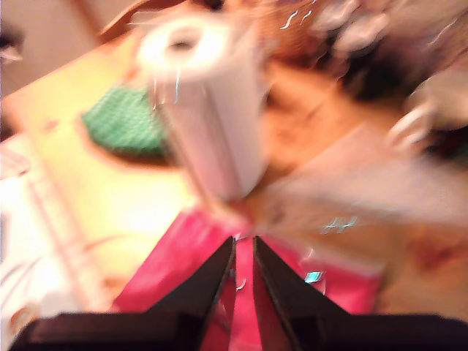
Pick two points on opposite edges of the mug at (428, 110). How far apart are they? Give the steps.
True size ≈ 6.3 cm
Edge pixels: (419, 85), (436, 130)
Size in the image = √((436 - 419)² + (130 - 85)²) = 48 px
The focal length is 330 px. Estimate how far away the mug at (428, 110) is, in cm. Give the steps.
Distance from the camera = focal length × true size / size in the image = 330 × 6.3 / 48 = 43.3 cm
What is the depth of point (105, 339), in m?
0.05
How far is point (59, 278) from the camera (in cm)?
43.0
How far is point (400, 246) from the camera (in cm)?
37.5
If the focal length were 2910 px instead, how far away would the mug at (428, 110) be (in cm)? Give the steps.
Distance from the camera = focal length × true size / size in the image = 2910 × 6.3 / 48 = 381.9 cm
